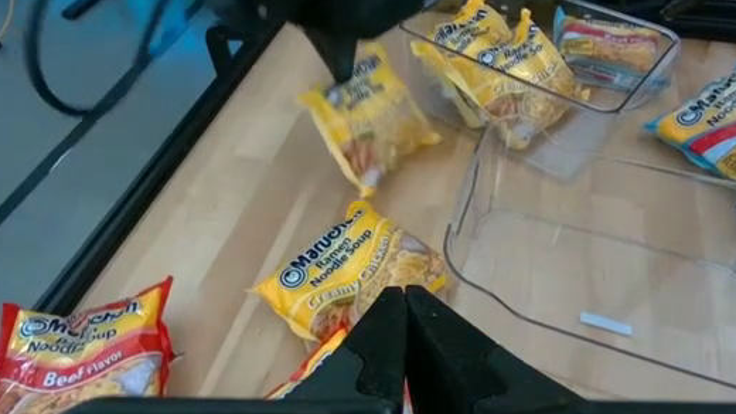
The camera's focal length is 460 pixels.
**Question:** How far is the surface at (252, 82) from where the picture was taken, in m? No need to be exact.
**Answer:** 0.60 m, roughly.

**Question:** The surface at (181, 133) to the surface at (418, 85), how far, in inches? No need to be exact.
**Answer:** Roughly 11 in in a straight line.

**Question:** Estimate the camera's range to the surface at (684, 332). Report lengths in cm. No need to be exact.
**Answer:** Roughly 37 cm from the viewpoint.

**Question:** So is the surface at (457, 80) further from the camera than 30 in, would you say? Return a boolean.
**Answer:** false

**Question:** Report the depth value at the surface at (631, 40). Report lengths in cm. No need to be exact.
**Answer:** Approximately 54 cm.

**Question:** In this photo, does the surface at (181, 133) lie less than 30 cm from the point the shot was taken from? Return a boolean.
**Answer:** false

